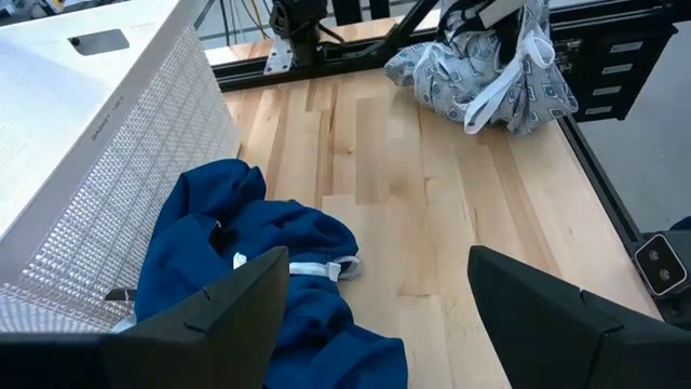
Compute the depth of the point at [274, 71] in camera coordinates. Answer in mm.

645mm.

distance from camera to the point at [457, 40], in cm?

41.1cm.

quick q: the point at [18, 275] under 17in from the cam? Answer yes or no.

Yes.

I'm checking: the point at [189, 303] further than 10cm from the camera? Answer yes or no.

No.

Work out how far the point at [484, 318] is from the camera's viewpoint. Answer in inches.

3.8in.

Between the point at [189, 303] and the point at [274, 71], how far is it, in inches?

25.1in.

